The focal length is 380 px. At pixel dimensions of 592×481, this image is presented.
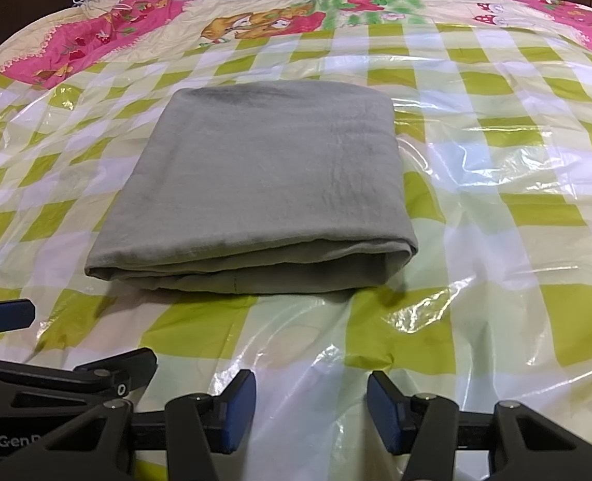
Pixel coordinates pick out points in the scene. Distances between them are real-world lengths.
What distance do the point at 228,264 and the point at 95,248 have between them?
98 mm

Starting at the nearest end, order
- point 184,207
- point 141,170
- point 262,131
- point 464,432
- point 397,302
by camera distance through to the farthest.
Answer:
point 464,432, point 397,302, point 184,207, point 141,170, point 262,131

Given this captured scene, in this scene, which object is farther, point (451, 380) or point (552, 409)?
point (451, 380)

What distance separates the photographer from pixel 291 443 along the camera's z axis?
14.8 cm

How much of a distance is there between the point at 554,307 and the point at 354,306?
0.112 m

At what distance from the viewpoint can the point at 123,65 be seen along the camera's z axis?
0.678m

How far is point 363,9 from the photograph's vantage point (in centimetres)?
77.2

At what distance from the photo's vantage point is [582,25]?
2.205 feet

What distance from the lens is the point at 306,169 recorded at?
0.274 m

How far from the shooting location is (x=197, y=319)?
20.7 cm

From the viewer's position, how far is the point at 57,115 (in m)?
0.581

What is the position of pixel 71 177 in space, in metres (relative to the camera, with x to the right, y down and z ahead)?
(-0.258, -0.080, 0.388)

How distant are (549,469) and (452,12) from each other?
0.874 meters

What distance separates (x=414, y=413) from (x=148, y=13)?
57.66 inches

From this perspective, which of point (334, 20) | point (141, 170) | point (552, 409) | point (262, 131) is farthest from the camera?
point (334, 20)

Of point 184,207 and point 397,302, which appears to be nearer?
point 397,302

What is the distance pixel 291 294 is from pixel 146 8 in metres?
1.423

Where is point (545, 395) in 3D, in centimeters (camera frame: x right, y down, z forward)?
(11.0, 6.5, 13.4)

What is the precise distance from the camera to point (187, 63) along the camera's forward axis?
61.9cm

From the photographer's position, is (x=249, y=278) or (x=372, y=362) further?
(x=249, y=278)

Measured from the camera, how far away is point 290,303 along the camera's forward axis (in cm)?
20.7

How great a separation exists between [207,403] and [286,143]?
0.244 m

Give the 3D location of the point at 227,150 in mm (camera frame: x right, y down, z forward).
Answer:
(-55, -73, 305)
